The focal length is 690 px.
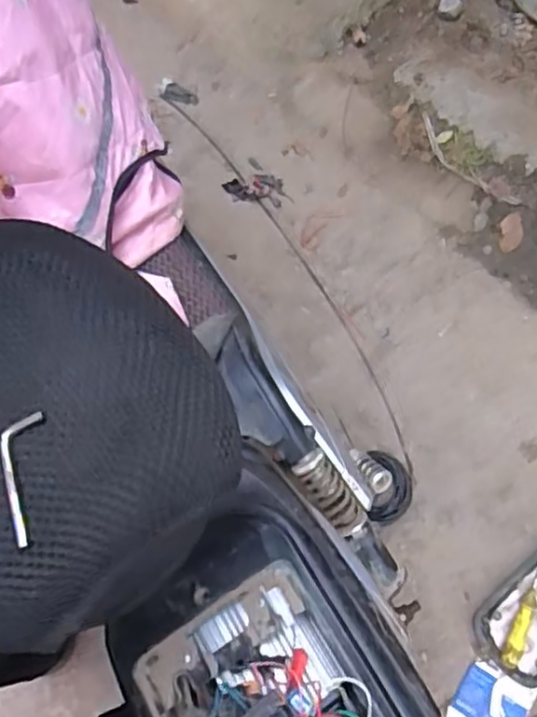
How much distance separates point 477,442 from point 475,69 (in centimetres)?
85.2

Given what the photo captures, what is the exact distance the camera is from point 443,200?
4.507 feet

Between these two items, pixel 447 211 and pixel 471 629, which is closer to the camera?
pixel 471 629

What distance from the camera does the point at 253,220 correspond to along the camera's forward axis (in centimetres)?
142.9

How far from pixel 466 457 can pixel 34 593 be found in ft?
3.02

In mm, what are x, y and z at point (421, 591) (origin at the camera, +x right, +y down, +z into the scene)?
(268, 402, 1171)

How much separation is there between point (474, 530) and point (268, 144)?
2.940 feet

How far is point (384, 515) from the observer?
117.4 cm

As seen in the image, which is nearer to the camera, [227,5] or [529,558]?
[529,558]

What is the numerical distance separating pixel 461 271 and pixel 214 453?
3.281 feet

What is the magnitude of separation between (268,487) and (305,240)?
852 mm

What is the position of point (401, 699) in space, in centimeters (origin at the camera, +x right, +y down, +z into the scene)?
(10.1, 25.4, 51.1)

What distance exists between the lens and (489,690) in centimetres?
108.8

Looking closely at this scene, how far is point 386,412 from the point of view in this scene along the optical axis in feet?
4.10

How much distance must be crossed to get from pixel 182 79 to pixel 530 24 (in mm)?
809

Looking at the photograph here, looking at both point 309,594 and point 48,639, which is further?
point 309,594

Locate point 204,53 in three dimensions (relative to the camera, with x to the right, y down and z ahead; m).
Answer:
(-0.140, -0.702, 1.587)

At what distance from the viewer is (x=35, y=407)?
453 mm

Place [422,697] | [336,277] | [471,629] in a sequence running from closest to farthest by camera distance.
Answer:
[422,697], [471,629], [336,277]

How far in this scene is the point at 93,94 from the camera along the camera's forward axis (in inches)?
32.85

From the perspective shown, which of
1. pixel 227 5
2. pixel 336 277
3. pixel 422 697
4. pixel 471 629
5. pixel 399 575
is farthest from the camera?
pixel 227 5

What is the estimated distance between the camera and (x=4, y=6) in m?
0.72

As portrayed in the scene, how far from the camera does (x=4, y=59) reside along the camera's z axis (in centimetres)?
73.2
